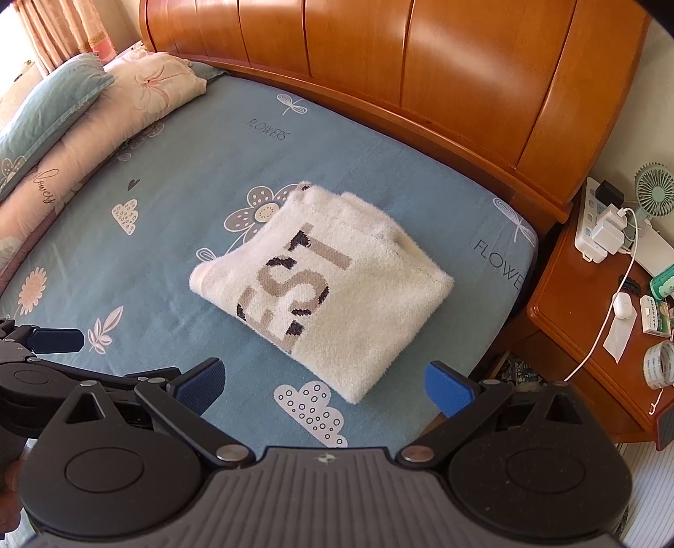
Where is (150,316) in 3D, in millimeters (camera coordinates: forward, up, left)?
(509, -51, 320)

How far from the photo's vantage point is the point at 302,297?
41.4cm

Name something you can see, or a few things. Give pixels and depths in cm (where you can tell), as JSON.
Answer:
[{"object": "small green fan", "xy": [655, 190]}, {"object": "wooden headboard", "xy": [400, 72], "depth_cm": 48.9}, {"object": "wooden nightstand", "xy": [581, 304], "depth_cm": 40.7}, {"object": "power strip", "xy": [590, 228], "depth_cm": 43.3}]

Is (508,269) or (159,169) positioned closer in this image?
(508,269)

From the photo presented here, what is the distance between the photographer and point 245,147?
2.174 ft

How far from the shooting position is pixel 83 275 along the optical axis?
0.57m

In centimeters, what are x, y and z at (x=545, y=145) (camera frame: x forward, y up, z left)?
(38.5, 23.6, -36.4)

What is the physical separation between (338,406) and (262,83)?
0.89m

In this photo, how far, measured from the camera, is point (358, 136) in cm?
64.0

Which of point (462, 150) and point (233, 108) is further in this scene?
point (233, 108)

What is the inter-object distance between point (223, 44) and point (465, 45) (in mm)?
766

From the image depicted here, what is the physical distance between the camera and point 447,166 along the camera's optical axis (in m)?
0.58

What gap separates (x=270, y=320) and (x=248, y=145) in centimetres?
46.3

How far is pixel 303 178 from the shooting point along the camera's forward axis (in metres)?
0.60

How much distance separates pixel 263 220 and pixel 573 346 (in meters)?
0.59

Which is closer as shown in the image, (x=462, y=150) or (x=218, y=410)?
(x=218, y=410)

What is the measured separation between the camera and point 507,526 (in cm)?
3.3

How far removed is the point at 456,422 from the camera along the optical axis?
6.8cm
